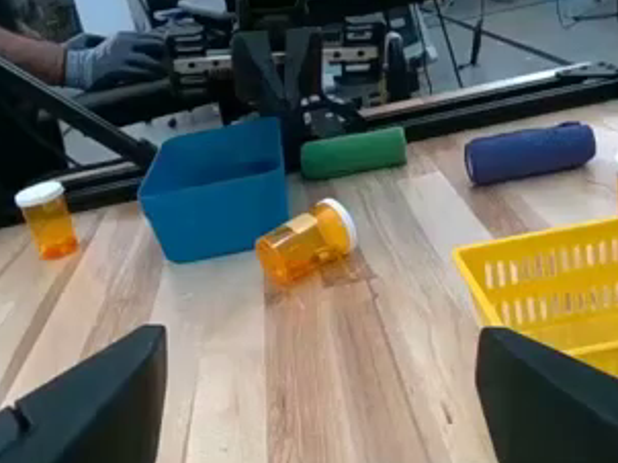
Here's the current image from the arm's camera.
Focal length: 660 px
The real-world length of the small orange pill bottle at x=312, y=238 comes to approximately 3 inches.
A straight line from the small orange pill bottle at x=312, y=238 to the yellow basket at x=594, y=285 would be 8 inches long.
